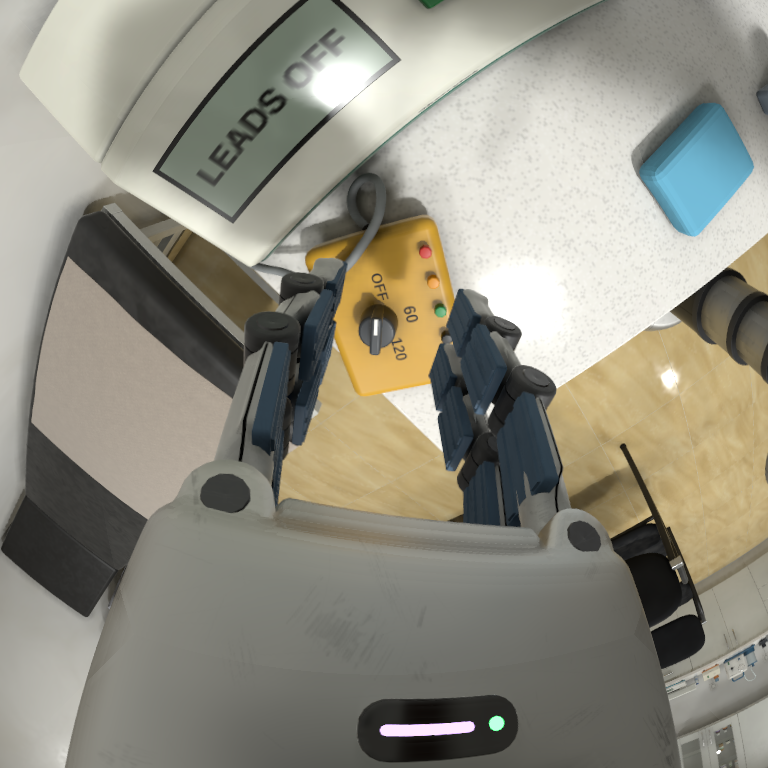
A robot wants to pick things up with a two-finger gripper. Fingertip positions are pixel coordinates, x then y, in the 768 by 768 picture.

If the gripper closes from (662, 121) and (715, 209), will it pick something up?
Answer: Yes

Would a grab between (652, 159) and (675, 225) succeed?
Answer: No

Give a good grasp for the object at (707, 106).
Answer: [[642, 141], [681, 242]]

